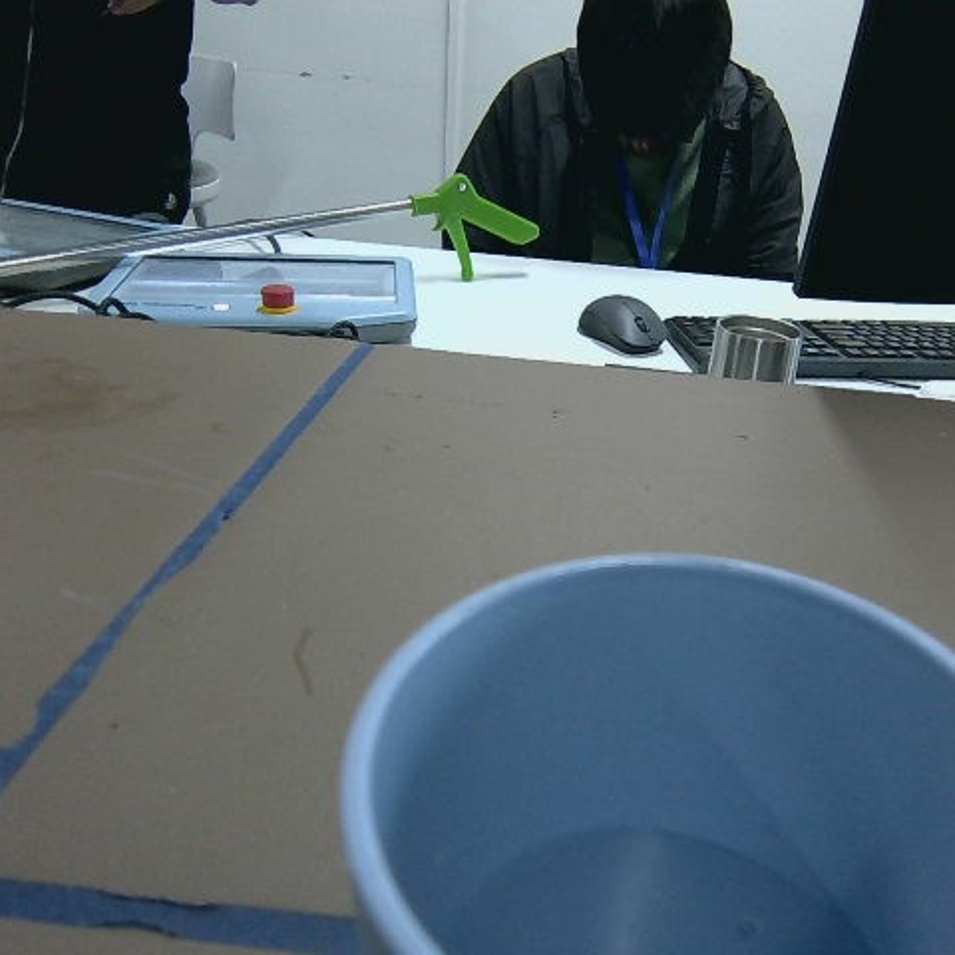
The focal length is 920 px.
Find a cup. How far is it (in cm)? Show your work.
Pixel: (753, 349)
Endpoints: (712, 344), (797, 353)
Size in the image = sqrt((797 - 712)**2 + (353 - 344)**2) = 85 px
Actual size ~ 5.4 cm
Distance = focal length * actual size / size in the image = 920 * 5.4 / 85 = 58.4 cm
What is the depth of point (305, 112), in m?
2.292
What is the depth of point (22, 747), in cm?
25.2
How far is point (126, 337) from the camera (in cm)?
54.8
